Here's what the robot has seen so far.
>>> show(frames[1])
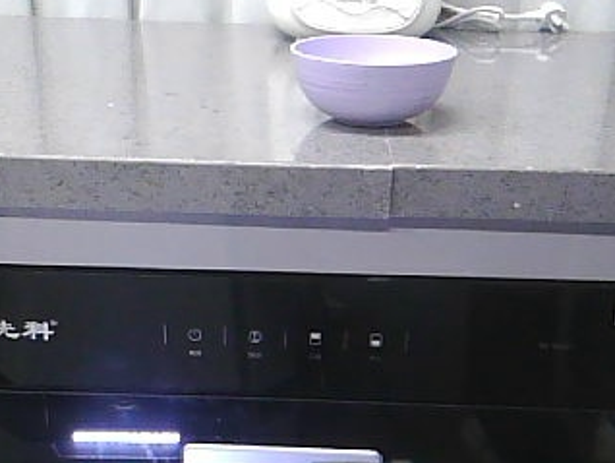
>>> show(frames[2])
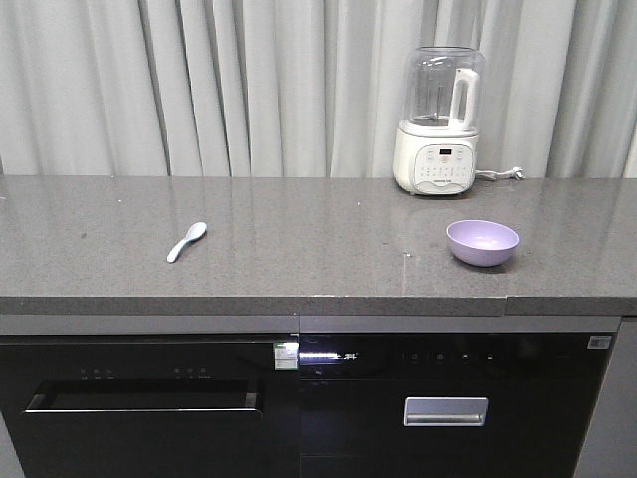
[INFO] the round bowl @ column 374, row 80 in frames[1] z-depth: 738 mm
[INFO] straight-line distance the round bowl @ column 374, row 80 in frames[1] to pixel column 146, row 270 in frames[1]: 227 mm
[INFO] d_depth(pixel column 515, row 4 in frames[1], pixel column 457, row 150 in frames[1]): 558 mm
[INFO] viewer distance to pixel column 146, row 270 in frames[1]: 735 mm
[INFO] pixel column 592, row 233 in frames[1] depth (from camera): 711 mm
